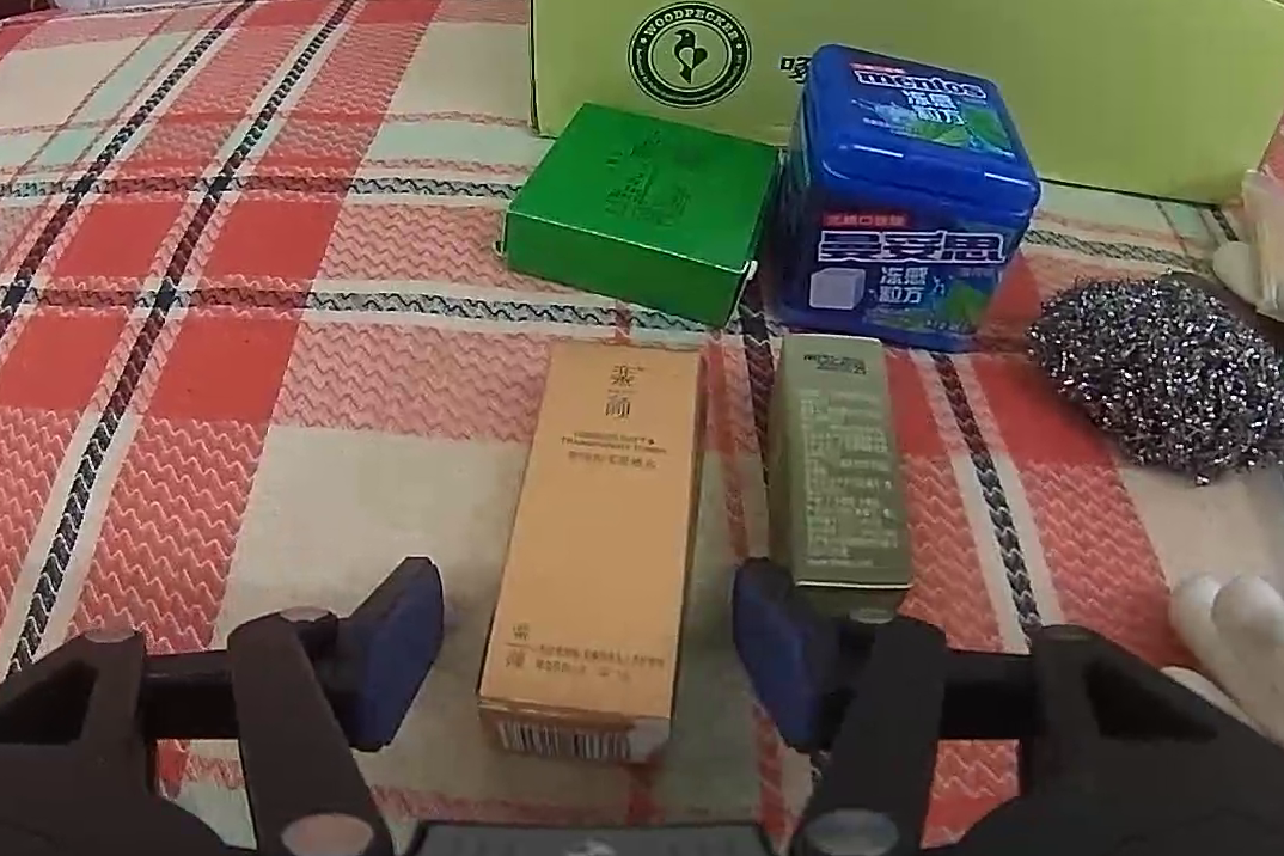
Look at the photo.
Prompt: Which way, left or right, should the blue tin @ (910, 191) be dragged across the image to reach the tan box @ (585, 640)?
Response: Left.

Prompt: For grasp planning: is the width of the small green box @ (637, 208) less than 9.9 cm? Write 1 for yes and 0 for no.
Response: 1

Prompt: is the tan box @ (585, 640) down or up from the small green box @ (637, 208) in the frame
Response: Down.

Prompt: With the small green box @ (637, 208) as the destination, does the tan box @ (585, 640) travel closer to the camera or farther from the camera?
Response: Farther.

